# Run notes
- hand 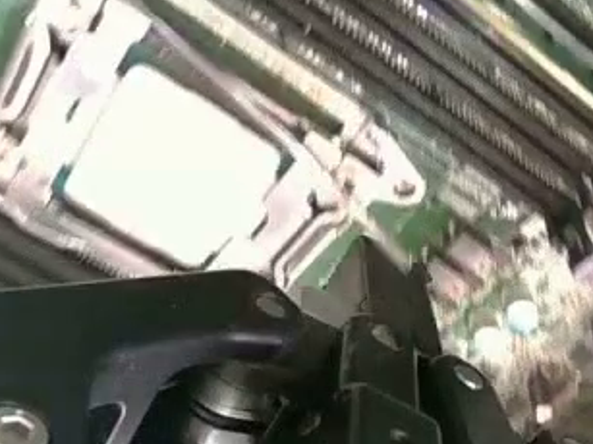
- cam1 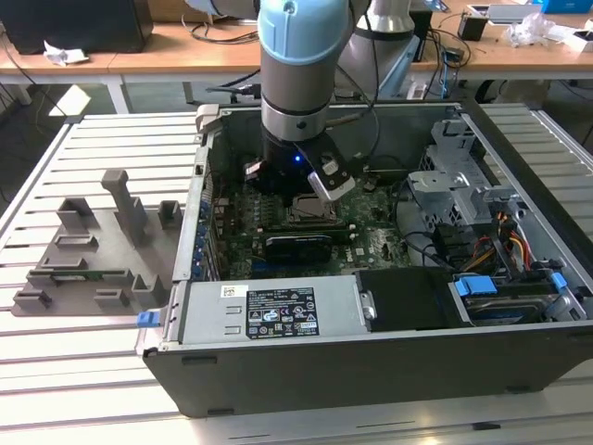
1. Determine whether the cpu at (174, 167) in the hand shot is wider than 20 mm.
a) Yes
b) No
a
